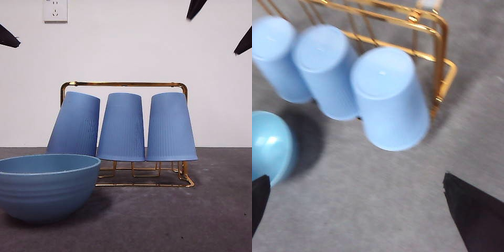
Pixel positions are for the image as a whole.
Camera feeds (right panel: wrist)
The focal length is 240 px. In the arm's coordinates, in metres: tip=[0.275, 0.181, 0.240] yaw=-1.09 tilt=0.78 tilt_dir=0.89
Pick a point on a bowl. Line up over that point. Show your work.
Bowl: pixel (255, 149)
Spot straight below the gripper: (415, 198)
Error right in the picture ≈ -0.244 m
Error up in the picture ≈ 0.074 m
Picture right, in the arm's axes = (cos(yaw), sin(yaw)) = (cos(-1.09), sin(-1.09)) = (0.462, -0.887)
Picture up, in the arm's axes = (-sin(yaw), cos(yaw)) = (0.887, 0.462)
Move = error right * picture right + error up * picture up = -0.244 * (0.462, -0.887) + 0.074 * (0.887, 0.462) = (-0.047, 0.251) m
New position = tip + move = (0.275, 0.181) + (-0.047, 0.251) = (0.228, 0.432) m
Length of the move = sqrt((-0.047)^2 + 0.251^2) = 0.255 m
Lined up before moving (within 0.02 m)? 0.255 >= 0.02, so no
